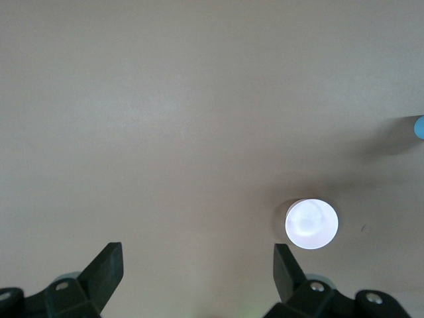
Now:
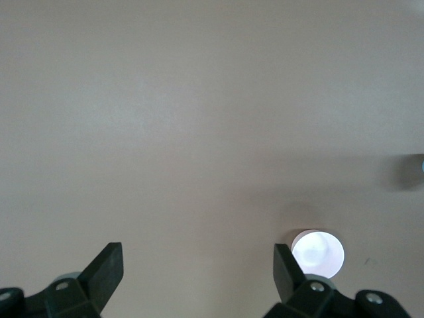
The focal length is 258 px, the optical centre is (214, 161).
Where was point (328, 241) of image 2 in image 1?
[323, 209]
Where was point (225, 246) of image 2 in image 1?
[220, 219]
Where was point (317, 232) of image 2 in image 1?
[311, 200]
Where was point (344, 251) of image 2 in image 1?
[338, 218]
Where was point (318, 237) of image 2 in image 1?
[313, 205]
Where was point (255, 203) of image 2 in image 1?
[246, 175]
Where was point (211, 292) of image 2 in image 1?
[209, 266]
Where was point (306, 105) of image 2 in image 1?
[292, 72]
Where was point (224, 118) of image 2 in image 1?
[211, 91]
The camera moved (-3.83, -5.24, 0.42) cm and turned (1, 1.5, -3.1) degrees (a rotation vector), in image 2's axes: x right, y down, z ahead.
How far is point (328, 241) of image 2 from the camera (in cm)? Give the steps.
Same point in image 1: (323, 209)
Lens distortion: small
Without the rotation = (323, 209) rotated by (-1, -1.5, 3.1) degrees = (313, 219)
Shift in y = 219 − 241 = -22 px
Pixels from centre = 219 − 161 = 58 px
Depth = (focal length × move down − pixels from centre × move ahead) / shift = (258 × (-5.24) − 58 × 0.42) / (-22) = (-1351.92 − 24.36) / (-22) = -1376.28 / (-22) = 62.6 cm
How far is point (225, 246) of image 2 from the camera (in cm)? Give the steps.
Same point in image 1: (220, 219)
Lens distortion: small
Without the rotation = (220, 219) rotated by (-1, -1.5, 3.1) degrees = (210, 224)
Shift in y = 224 − 246 = -22 px
Pixels from centre = 224 − 161 = 63 px
Depth = (focal length × move down − pixels from centre × move ahead) / shift = (258 × (-5.24) − 63 × 0.42) / (-22) = (-1351.92 − 26.46) / (-22) = -1378.38 / (-22) = 62.7 cm
